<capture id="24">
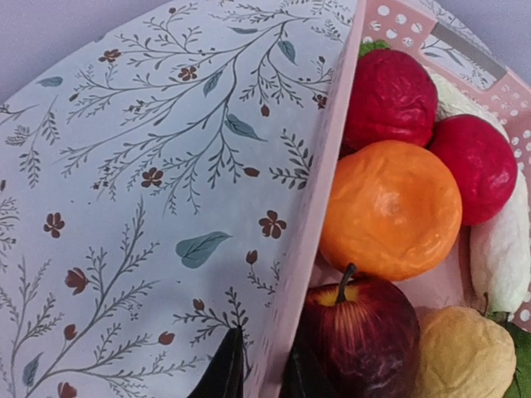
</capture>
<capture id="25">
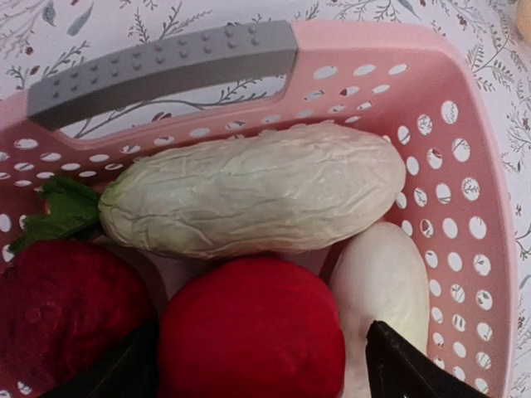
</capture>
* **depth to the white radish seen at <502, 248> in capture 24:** 14.5 centimeters.
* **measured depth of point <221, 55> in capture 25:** 6.6 centimeters.
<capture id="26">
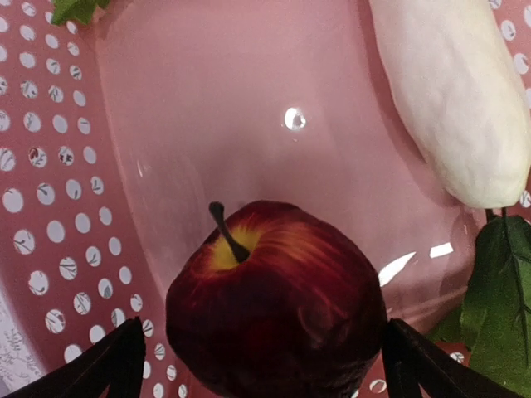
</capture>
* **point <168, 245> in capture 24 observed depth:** 15.8 centimeters.
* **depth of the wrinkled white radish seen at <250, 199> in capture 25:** 9.7 centimeters.
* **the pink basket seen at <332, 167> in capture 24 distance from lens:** 9.9 centimeters.
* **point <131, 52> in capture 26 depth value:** 12.6 centimeters.
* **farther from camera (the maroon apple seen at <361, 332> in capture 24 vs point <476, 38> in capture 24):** Point <476, 38> in capture 24.
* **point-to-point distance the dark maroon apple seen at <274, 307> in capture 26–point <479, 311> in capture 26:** 9.2 centimeters.
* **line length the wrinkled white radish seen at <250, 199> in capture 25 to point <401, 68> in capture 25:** 7.1 centimeters.
